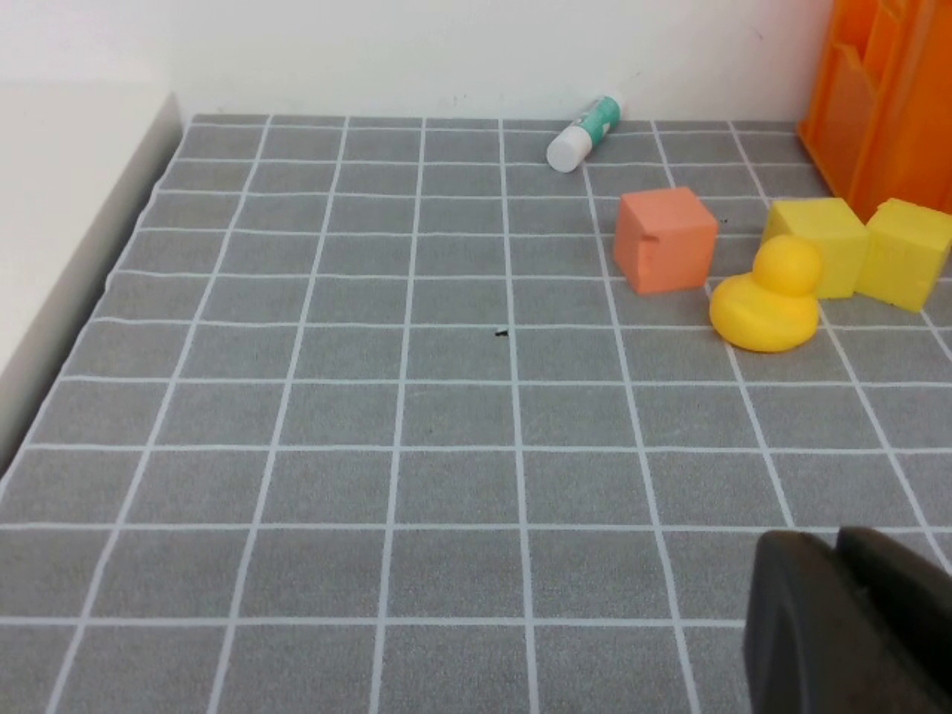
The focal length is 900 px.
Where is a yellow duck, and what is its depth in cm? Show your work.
Position in the image: (765, 311)
Endpoints: (761, 352), (769, 240)
Span in pixels = √((769 - 761)² + (352 - 240)²) = 112 px
Real span ≈ 5.4 cm
Distance = focal length × real span / span in pixels = 900 × 5.4 / 112 = 43.4 cm
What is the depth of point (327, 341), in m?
0.433
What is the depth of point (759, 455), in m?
0.375
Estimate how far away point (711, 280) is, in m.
0.471
